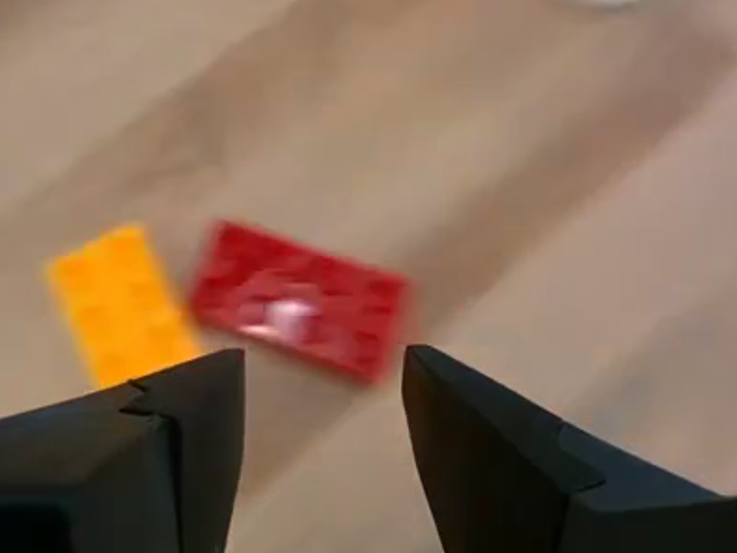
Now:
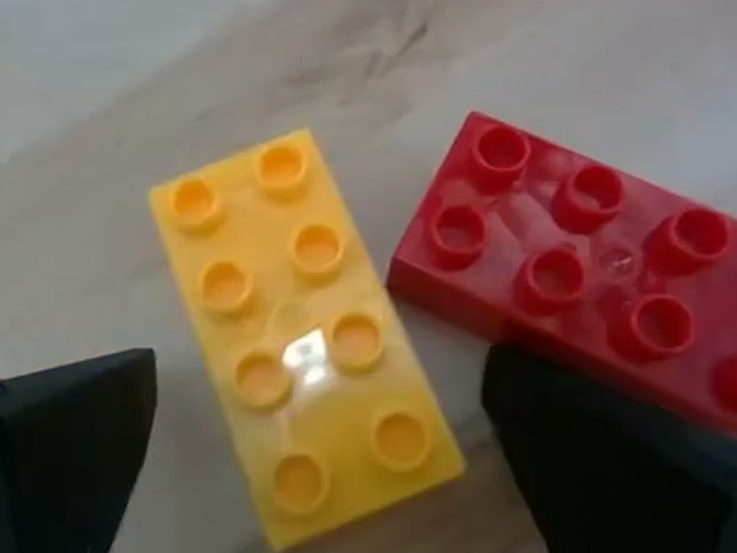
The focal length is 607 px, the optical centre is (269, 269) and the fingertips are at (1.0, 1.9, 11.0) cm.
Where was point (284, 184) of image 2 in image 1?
[125, 257]
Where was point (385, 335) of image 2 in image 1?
[175, 338]
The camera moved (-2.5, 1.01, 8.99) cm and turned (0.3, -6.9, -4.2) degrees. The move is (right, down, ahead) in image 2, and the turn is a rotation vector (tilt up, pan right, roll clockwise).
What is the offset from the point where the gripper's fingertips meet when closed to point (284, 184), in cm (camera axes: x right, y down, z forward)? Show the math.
Same point in image 1: (125, 257)
Lens distortion: small
Without the rotation = (125, 257) rotated by (-0.3, 6.9, 4.2) degrees = (201, 253)
Shift in x = 201 − 284 = -83 px
Pixels from centre = 201 − 269 = -68 px
Depth = (focal length × move right − pixels from centre × move ahead) ÷ shift = (607 × (-2.5) − (-68) × 8.99) ÷ (-83) = (-1517.5 − (-611.32)) ÷ (-83) = -906.18 ÷ (-83) = 10.9 cm
Right of the camera = (x − centre x) × depth ÷ focal length = (284 − 269) × 10.9 ÷ 607 = 0.3 cm
Down from the camera = (y − centre y) × depth ÷ focal length = (184 − 269) × 10.9 ÷ 607 = -1.5 cm
From the fingertips = (right, down, depth) − fingertips = (0.3, -1.5, 10.9) − (1.0, 1.9, 11.0) = (-0.7, -3.4, -0.1) cm
Is that point where the fingertips would close? no
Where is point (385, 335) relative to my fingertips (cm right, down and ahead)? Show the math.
Same point in image 1: (175, 338)
Lens distortion: small
Without the rotation = (175, 338) rotated by (-0.3, 6.9, 4.2) degrees = (244, 336)
Shift in x = 244 − 385 = -141 px
Pixels from centre = 244 − 269 = -25 px
Depth = (focal length × move right − pixels from centre × move ahead) ÷ shift = (607 × (-2.5) − (-25) × 8.99) ÷ (-141) = (-1517.5 − (-224.75)) ÷ (-141) = -1292.75 ÷ (-141) = 9.2 cm
Right of the camera = (x − centre x) × depth ÷ focal length = (385 − 269) × 9.2 ÷ 607 = 1.8 cm
Down from the camera = (y − centre y) × depth ÷ focal length = (335 − 269) × 9.2 ÷ 607 = 1.0 cm
From the fingertips = (right, down, depth) − fingertips = (1.8, 1.0, 9.2) − (1.0, 1.9, 11.0) = (0.8, -0.9, -1.8) cm
Is that point where the fingertips would close? maybe
